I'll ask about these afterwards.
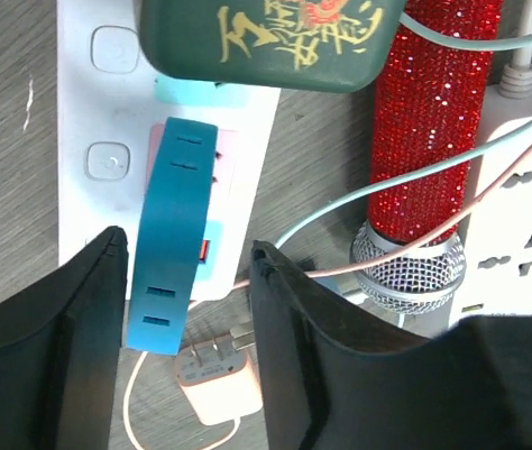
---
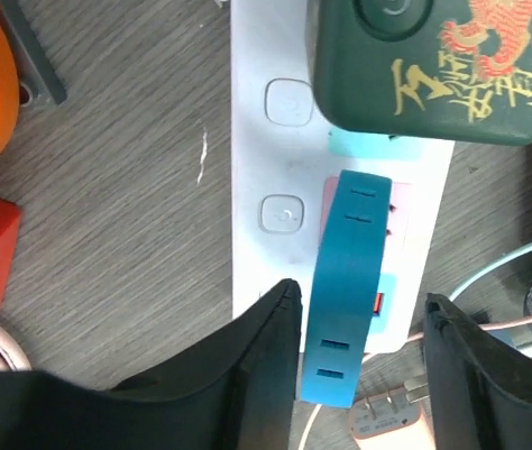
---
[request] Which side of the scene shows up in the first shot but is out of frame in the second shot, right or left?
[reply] right
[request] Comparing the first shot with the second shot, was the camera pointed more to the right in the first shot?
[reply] yes
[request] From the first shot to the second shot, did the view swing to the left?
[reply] yes
